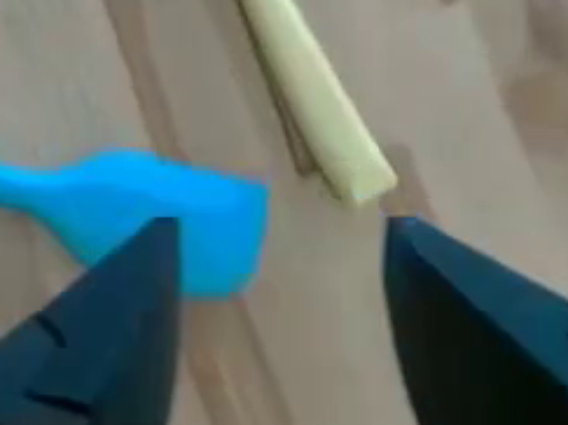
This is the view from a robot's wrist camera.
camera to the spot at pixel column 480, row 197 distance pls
10.9 in

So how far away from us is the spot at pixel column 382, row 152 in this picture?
10.5 in

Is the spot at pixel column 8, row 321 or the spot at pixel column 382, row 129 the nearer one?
the spot at pixel column 8, row 321

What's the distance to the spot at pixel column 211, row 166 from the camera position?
9.6 in

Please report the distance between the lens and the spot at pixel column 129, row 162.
9.1 in

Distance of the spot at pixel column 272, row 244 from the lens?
9.8 in

